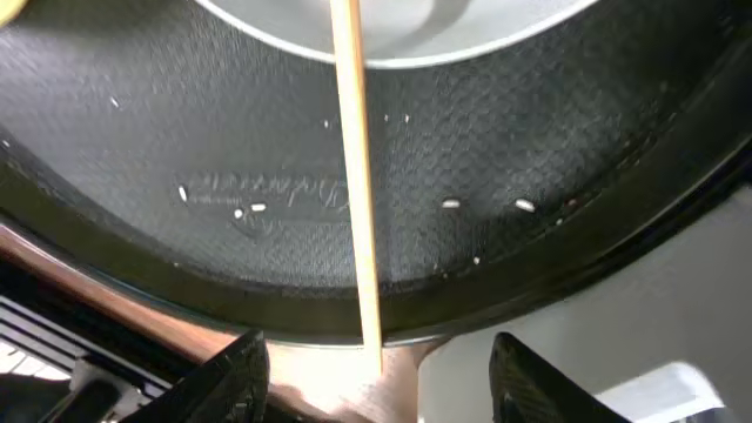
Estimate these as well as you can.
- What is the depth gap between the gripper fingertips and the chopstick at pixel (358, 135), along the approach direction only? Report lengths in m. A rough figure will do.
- It's 0.05 m.
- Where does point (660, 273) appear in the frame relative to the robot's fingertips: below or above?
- Point (660, 273) appears above the robot's fingertips in the frame.
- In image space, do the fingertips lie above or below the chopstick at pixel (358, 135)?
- In the photo, the fingertips are below the chopstick at pixel (358, 135).
